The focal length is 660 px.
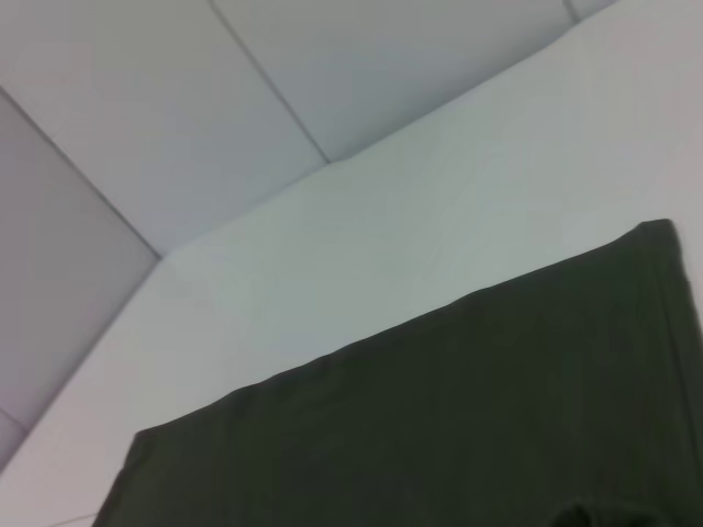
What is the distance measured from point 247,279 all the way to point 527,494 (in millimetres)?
565

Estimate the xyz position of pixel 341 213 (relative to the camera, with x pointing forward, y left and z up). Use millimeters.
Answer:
(813, 21, 64)

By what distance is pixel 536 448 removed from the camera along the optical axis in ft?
1.137

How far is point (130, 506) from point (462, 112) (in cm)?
56.9

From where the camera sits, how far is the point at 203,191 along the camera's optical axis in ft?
3.594

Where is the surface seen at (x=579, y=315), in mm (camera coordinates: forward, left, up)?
(405, -134, -30)

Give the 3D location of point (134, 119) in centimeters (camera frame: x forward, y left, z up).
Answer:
(103.6, 34.5, 22.7)

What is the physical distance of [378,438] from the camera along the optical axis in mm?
432

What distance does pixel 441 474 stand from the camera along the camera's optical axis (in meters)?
0.373

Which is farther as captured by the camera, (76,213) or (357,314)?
(76,213)

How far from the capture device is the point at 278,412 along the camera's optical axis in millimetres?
536

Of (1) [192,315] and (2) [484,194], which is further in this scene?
(1) [192,315]

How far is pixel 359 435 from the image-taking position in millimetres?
447

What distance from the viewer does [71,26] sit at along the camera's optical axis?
0.961 m

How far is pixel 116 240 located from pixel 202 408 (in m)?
0.607

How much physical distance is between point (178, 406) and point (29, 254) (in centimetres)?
48.4

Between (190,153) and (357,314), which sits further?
(190,153)

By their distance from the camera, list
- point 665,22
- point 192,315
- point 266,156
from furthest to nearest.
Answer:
point 266,156, point 192,315, point 665,22

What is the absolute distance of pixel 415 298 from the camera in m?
0.543

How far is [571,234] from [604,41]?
0.351 meters

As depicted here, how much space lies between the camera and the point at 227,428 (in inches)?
22.36

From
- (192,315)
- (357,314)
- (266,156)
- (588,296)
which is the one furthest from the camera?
(266,156)

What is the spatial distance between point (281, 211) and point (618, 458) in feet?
2.375
